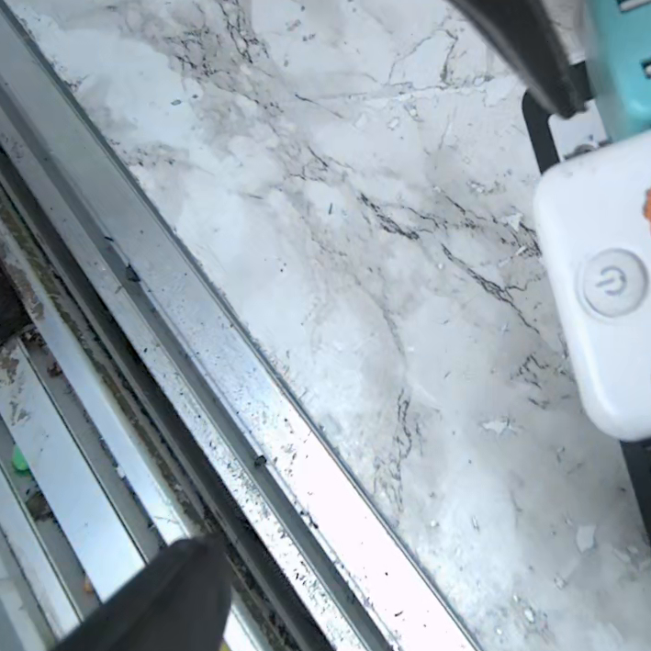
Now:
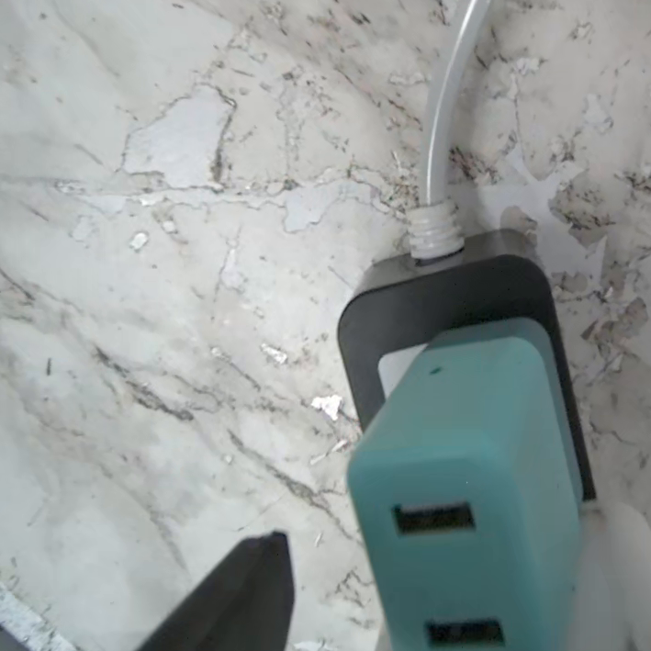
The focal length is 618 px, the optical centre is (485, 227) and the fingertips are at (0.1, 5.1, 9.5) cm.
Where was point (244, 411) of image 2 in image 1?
[453, 229]
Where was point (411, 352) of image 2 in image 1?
[568, 112]
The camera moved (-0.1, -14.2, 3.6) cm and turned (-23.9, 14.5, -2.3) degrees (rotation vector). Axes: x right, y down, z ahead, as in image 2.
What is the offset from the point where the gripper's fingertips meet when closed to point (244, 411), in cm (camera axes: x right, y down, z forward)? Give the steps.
Same point in image 1: (453, 229)
Lens distortion: small
With the camera's turn undone = (453, 229) rotated by (23.9, -14.5, 2.3) degrees = (283, -58)
Disparity in y = -58 - 411 = -469 px
Pixels from centre = -58 - 227 = -285 px
Depth = (focal length * move down - pixels from centre * move ahead) / disparity = (618 * (-14.2) - (-285) * 3.6) / (-469) = (-8775.6 - (-1026)) / (-469) = -7749.6 / (-469) = 16.5 cm
Right of the camera ≈ -6.5 cm
Down from the camera ≈ 4.6 cm
From the fingertips = (right, down, depth) - fingertips = (-6.5, 4.6, 16.5) - (0.1, 5.1, 9.5) = (-6.6, -0.5, 7.0) cm
Would closing now pinch that exact spot? no
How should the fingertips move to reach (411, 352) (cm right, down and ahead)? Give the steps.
Same point in image 1: (568, 112)
Lens distortion: small
With the camera's turn undone = (568, 112) rotated by (23.9, -14.5, 2.3) degrees = (420, -196)
Disparity in y = -196 - 352 = -548 px
Pixels from centre = -196 - 227 = -423 px
Depth = (focal length * move down - pixels from centre * move ahead) / disparity = (618 * (-14.2) - (-423) * 3.6) / (-548) = (-8775.6 - (-1522.8)) / (-548) = -7252.8 / (-548) = 13.2 cm
Right of the camera ≈ -1.6 cm
Down from the camera ≈ 2.5 cm
From the fingertips = (right, down, depth) - fingertips = (-1.6, 2.5, 13.2) - (0.1, 5.1, 9.5) = (-1.7, -2.6, 3.7) cm
Would closing now pinch that exact spot? no
